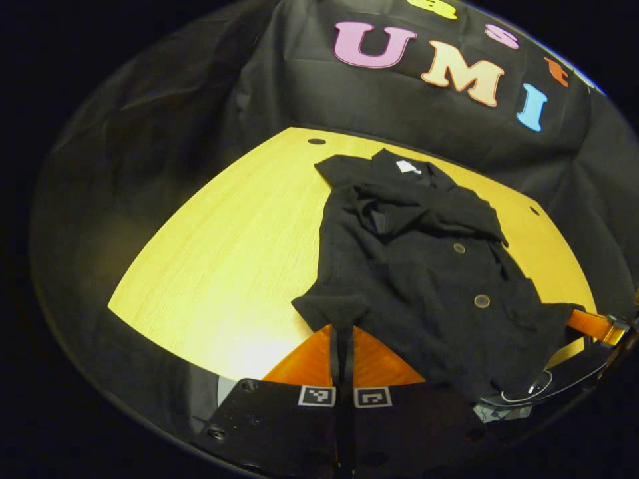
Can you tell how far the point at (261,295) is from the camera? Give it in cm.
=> I'd estimate 21.4 centimeters.
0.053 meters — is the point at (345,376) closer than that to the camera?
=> No
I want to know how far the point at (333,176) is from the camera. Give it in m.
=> The camera is 0.387 meters from the point at (333,176).
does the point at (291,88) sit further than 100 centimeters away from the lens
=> No
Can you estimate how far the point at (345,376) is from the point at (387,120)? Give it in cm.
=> The distance is about 86.2 centimeters.
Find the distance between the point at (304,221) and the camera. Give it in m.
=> 0.300 meters from the camera.
